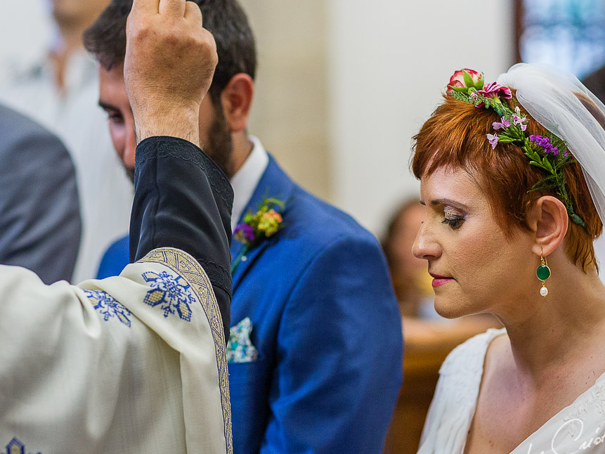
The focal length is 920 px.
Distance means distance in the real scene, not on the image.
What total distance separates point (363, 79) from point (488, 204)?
205 inches

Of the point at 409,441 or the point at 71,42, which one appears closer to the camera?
the point at 409,441

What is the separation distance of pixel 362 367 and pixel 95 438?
0.72m

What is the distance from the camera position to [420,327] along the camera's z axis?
3.66 metres

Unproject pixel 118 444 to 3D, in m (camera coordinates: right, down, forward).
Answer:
(-0.28, 0.33, 1.40)

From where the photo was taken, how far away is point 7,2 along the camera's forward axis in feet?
20.0

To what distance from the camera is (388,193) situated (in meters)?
7.01

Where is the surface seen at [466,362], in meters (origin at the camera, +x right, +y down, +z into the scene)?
(0.39, 0.32, 2.18)

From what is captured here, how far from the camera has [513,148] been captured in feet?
5.94

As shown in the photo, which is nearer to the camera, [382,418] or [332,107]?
[382,418]

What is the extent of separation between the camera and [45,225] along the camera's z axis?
8.92 ft

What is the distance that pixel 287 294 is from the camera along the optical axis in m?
1.94

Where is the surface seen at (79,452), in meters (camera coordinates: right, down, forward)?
(-0.33, 0.33, 1.35)

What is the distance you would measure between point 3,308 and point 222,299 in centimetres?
38

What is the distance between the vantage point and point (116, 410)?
1398 mm

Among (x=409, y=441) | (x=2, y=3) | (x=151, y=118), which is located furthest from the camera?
(x=2, y=3)

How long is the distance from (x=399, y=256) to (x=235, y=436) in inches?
134

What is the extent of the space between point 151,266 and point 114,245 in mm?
1032

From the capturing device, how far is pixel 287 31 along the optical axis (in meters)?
6.08

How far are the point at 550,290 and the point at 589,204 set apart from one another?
0.19m

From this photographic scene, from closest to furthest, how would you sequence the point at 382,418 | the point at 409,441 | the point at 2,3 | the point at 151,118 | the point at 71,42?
the point at 151,118 → the point at 382,418 → the point at 409,441 → the point at 71,42 → the point at 2,3

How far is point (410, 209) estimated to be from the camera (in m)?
5.33
